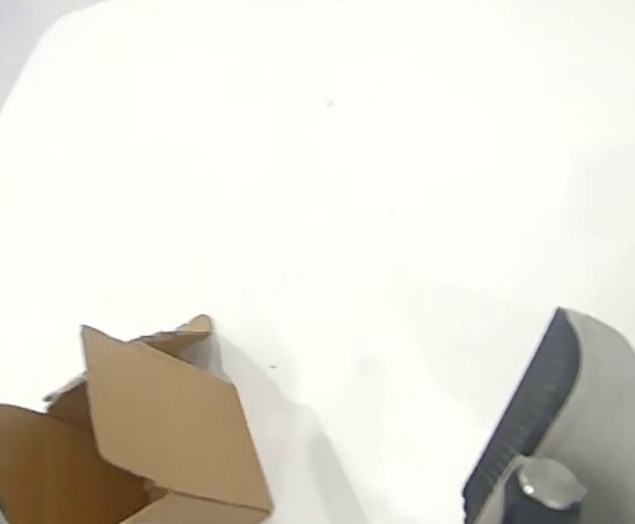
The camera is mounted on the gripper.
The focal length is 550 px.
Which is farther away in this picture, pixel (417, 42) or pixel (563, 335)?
The more distant is pixel (417, 42).
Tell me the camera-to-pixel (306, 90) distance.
I'd estimate 15.8 in.
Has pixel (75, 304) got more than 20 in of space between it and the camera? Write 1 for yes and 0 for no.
0
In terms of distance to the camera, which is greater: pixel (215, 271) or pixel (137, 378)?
I think pixel (215, 271).
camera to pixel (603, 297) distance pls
About 10.0 in from the camera.
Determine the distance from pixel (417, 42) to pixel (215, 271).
Approximately 7.6 in.
